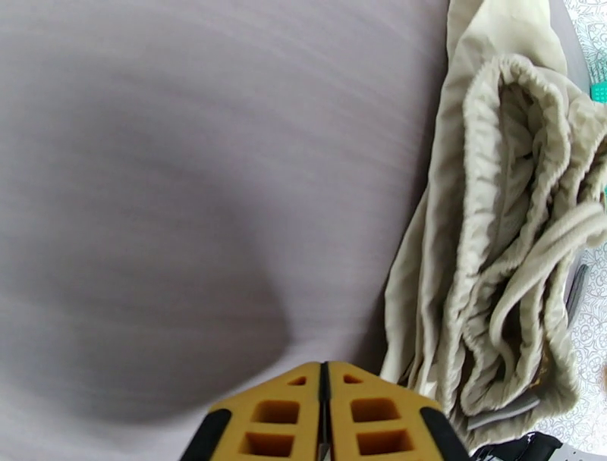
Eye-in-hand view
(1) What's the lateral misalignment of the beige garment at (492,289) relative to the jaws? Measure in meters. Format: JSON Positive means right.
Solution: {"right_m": 0.076}
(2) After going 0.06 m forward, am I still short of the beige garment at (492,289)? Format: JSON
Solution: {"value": false}
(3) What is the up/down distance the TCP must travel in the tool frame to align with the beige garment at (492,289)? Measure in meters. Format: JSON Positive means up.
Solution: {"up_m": 0.004}
